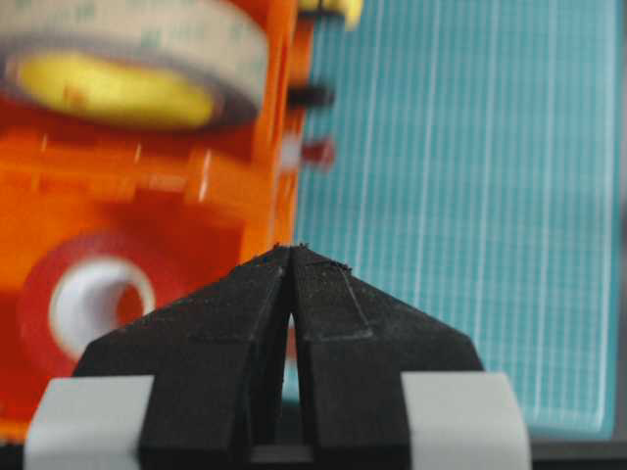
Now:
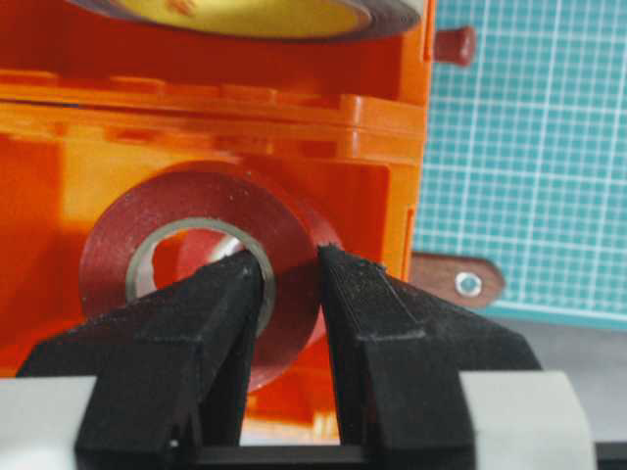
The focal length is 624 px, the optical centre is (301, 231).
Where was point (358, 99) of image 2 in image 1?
[206, 155]
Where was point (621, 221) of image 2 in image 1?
[494, 329]
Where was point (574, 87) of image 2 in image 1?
[444, 209]
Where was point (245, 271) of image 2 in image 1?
on the gripper
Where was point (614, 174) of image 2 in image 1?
[484, 285]
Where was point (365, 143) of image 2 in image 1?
[213, 192]
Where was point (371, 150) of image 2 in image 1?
[219, 199]
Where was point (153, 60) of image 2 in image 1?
[50, 142]
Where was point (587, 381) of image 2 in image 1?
out of view
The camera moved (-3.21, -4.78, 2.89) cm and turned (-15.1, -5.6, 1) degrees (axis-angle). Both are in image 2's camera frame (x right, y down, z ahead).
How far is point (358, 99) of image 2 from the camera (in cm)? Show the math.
In image 1: (206, 155)
Lens distortion: small
Corrected for the turn = (206, 155) rotated by (15.1, 5.6, -1) degrees = (261, -19)
Disparity in y = -19 − 99 = -118 px
Pixels from centre = -19 − 231 = -250 px
Depth = (focal length × move down − pixels from centre × move ahead) ÷ disparity = (624 × (-4.78) − (-250) × 2.89) ÷ (-118) = (-2982.72 − (-722.5)) ÷ (-118) = -2260.22 ÷ (-118) = 19.2 cm
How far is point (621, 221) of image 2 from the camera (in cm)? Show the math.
In image 1: (494, 329)
Lens distortion: small
Corrected for the turn = (494, 329) rotated by (15.1, 5.6, -1) degrees = (562, 160)
Disparity in y = 160 − 221 = -61 px
Pixels from centre = 160 − 231 = -71 px
Depth = (focal length × move down − pixels from centre × move ahead) ÷ disparity = (624 × (-4.78) − (-71) × 2.89) ÷ (-61) = (-2982.72 − (-205.19)) ÷ (-61) = -2777.53 ÷ (-61) = 45.5 cm
